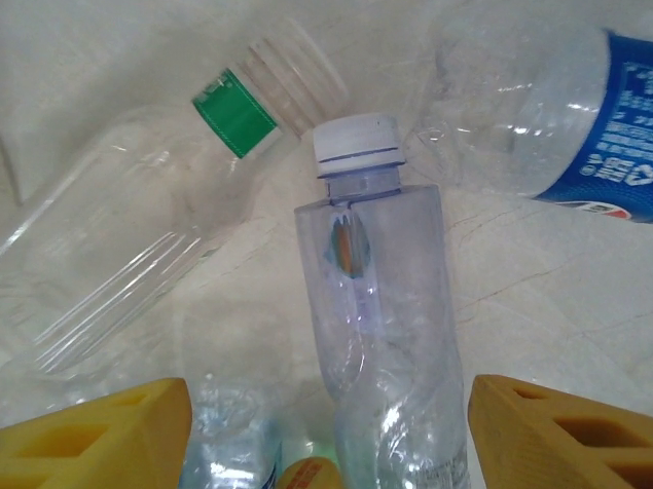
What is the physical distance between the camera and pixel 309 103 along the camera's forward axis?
146 millimetres

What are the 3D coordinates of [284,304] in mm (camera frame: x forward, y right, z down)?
(198, -21, 30)

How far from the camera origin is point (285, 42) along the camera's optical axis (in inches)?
5.58

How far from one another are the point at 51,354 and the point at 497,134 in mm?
185

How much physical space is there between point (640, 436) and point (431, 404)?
0.297 ft

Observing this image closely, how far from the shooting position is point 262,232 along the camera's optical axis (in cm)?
19.3

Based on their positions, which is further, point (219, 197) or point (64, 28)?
point (64, 28)

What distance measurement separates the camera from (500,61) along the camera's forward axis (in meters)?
0.119

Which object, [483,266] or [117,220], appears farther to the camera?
[483,266]

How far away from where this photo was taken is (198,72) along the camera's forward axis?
18.3 cm

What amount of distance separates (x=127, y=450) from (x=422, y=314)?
0.107m

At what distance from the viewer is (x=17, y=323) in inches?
6.15

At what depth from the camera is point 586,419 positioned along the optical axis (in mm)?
70

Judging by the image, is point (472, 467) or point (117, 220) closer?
point (117, 220)

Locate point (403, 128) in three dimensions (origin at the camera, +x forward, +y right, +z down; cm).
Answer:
(17.6, 3.3, -5.0)

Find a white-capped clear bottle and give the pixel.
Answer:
(373, 307)

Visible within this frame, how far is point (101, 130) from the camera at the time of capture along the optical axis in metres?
0.195

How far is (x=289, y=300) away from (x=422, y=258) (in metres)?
0.078
